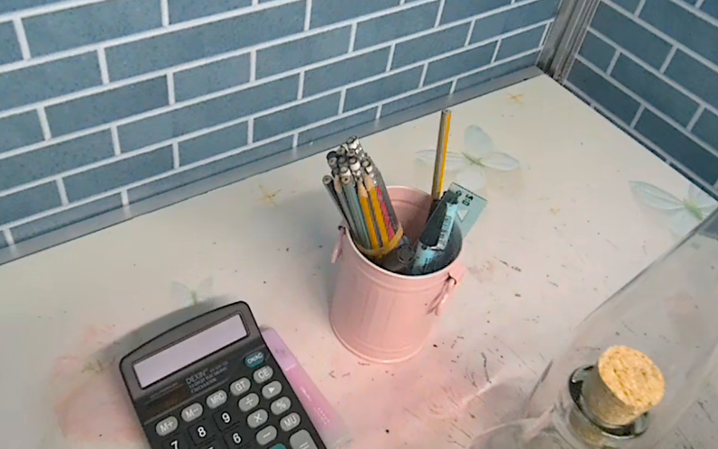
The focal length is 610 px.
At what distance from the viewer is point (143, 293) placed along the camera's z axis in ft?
1.787

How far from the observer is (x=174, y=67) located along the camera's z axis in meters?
0.556

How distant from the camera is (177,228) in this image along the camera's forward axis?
1.968ft

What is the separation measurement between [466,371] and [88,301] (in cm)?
34.6

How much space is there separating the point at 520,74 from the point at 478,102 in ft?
0.343

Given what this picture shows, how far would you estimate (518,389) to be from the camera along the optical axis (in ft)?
1.825

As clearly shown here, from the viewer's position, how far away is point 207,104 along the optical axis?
60.7 cm

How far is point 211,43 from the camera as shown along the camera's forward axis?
563 mm

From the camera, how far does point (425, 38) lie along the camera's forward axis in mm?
744

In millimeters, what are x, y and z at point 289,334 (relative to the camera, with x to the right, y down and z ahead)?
(-68, 94, 548)

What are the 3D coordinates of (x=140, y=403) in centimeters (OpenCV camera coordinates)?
(-17.2, 13.1, 45.2)

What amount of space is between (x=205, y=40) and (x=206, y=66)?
0.028 metres

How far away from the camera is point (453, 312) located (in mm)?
595

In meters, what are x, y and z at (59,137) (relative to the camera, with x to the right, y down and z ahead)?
(-0.281, -0.075, 0.527)

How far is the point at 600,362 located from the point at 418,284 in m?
0.242

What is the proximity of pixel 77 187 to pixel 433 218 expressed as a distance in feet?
1.159

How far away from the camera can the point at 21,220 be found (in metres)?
0.562

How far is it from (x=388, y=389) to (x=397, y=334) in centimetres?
4.7
